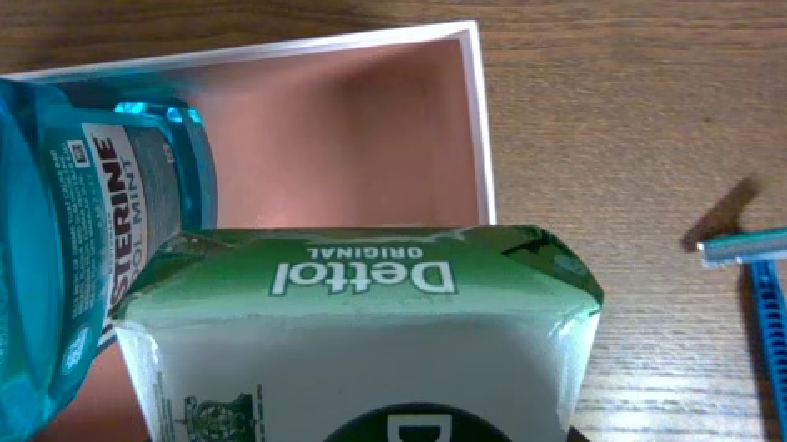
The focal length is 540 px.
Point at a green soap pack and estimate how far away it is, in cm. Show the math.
Location: (355, 359)
Opposite edges: (132, 377), (581, 377)
Apparent size = 581 - 132 = 449 px
Actual size: about 5.0 cm
Depth = focal length * actual size / apparent size = 540 * 5.0 / 449 = 6.0 cm
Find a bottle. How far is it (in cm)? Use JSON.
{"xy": [19, 195], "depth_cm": 9.9}
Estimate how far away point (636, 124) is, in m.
0.227
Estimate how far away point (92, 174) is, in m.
0.121
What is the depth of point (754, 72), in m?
0.225
